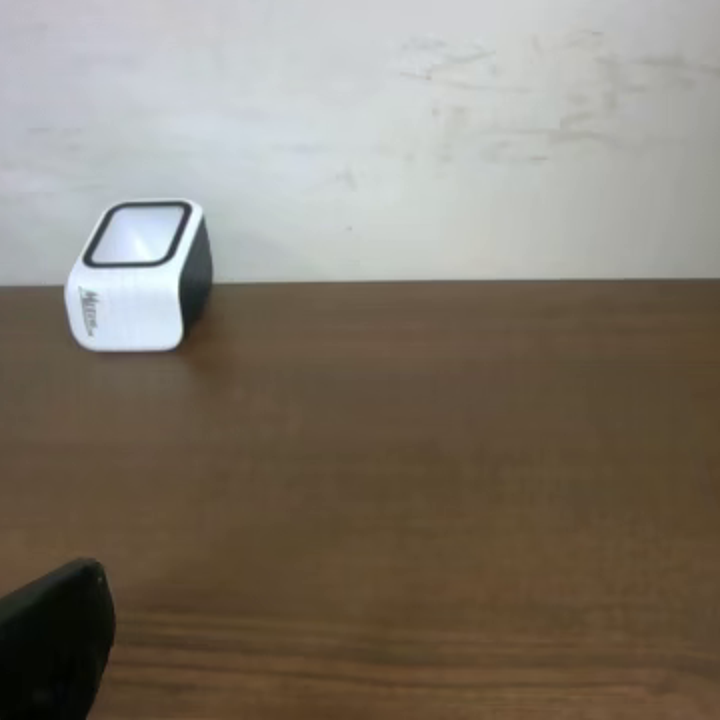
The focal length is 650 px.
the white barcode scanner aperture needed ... 0.112 metres.
